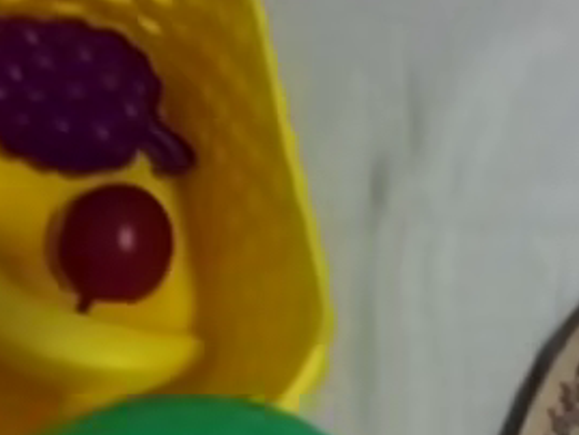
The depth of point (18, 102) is 353 mm.
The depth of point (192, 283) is 369 mm.
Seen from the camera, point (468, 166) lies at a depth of 431 mm.
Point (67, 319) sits 332 mm from the camera.
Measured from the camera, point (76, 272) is 351 mm away.
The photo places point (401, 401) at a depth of 388 mm.
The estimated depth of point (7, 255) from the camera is 372 mm.
